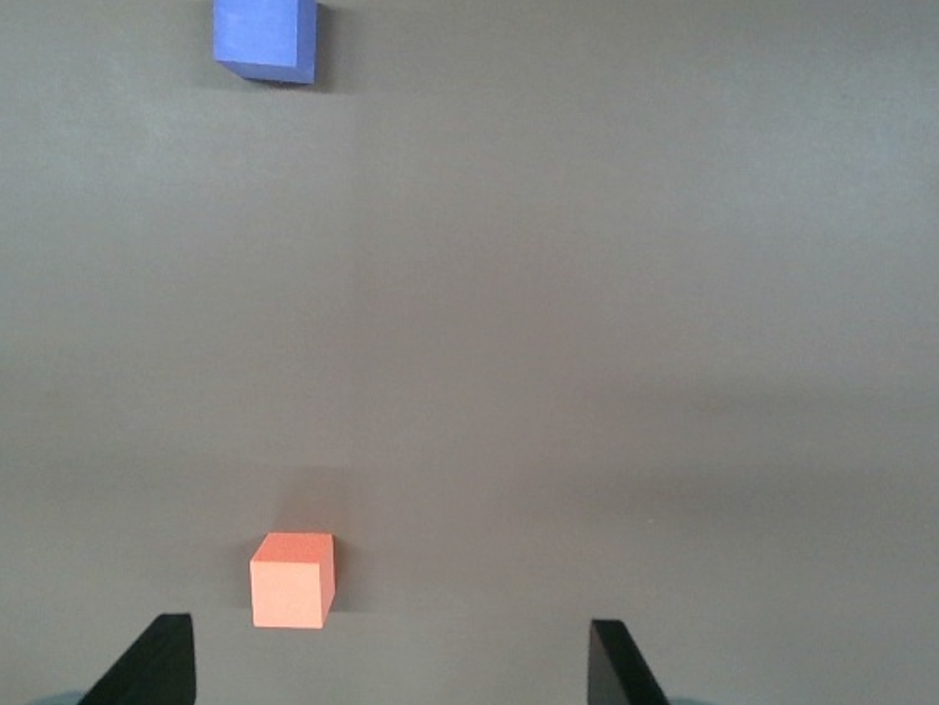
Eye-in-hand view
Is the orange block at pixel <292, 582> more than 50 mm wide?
yes
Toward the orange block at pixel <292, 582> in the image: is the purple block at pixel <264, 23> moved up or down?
down
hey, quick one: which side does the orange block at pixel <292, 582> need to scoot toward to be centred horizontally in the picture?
right
